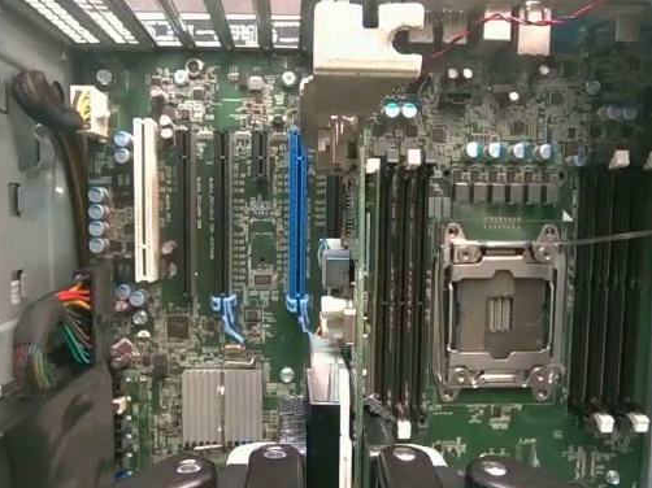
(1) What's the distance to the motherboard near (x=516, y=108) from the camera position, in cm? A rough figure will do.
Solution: It's roughly 29 cm from the lens.
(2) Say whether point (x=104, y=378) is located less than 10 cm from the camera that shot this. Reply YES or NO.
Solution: NO
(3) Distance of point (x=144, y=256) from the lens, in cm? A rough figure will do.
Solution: The depth is 27 cm.
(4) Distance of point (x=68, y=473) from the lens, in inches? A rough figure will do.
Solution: Point (x=68, y=473) sits about 8 in away.
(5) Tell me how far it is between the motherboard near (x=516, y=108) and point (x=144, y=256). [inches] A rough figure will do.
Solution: It comes to 9 in.
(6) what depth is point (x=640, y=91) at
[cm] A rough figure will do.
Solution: Approximately 30 cm.
